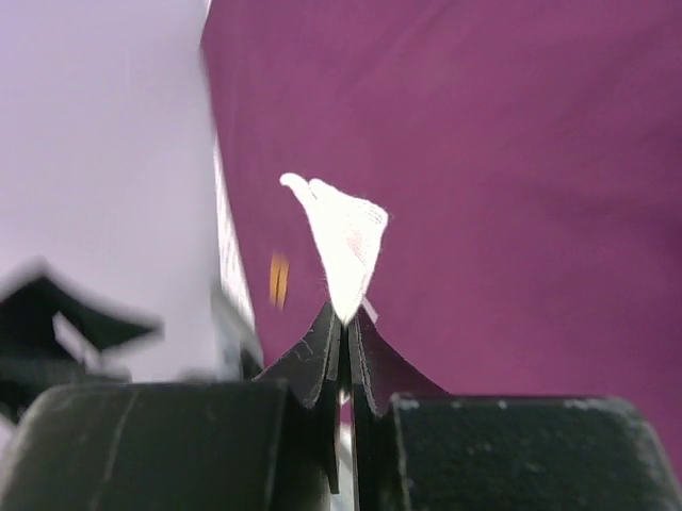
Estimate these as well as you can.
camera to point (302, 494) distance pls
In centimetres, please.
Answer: Around 6.0 centimeters
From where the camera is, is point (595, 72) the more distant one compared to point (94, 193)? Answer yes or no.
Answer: No
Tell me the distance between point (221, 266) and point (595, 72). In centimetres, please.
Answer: Around 71.2 centimeters
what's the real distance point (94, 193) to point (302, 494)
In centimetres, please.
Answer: Around 76.7 centimeters
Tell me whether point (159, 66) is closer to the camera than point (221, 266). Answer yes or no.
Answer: Yes
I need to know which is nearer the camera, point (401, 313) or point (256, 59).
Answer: Point (401, 313)
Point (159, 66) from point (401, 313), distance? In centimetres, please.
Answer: Around 59.9 centimeters
